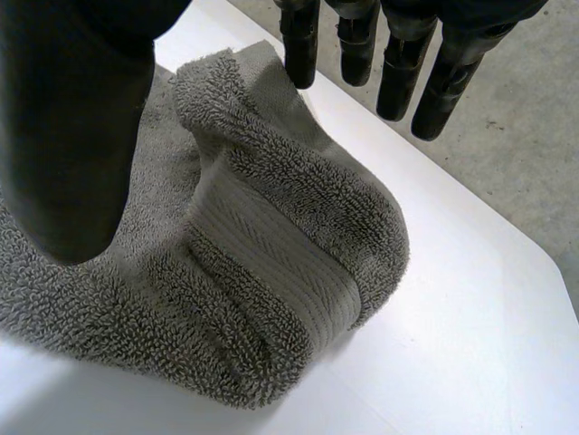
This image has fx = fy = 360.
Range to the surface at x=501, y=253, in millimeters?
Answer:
486 mm
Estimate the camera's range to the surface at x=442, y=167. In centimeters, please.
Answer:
65.1 cm
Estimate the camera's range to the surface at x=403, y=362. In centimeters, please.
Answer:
23.4 cm
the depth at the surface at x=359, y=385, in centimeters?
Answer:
20.2 cm
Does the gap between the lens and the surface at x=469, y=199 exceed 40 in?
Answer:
No
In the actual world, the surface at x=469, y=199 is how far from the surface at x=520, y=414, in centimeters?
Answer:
40.1 cm
